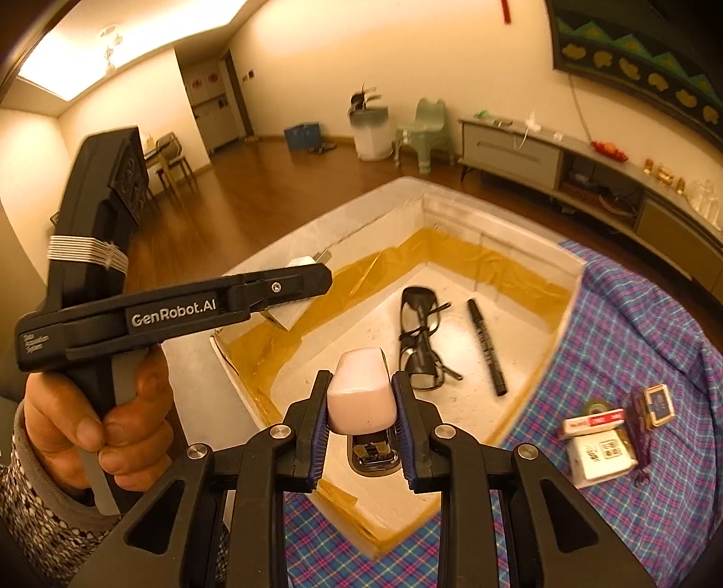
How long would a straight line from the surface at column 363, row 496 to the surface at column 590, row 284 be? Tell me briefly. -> Roughly 427 mm in a straight line.
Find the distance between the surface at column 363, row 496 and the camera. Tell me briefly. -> 218 mm.
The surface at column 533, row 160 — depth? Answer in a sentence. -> I'd say 1093 mm.
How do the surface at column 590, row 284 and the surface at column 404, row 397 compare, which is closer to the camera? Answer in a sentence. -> The surface at column 404, row 397 is nearer the lens.
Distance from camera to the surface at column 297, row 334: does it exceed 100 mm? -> Yep
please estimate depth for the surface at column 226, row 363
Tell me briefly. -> Maybe 208 mm.
